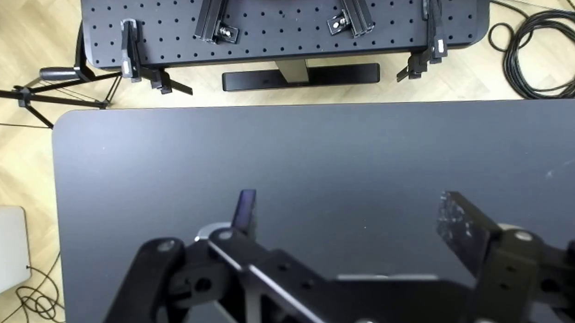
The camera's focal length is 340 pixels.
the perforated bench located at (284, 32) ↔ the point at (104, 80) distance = 1.273 m
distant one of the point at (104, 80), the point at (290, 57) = the point at (104, 80)
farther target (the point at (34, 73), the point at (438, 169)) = the point at (34, 73)
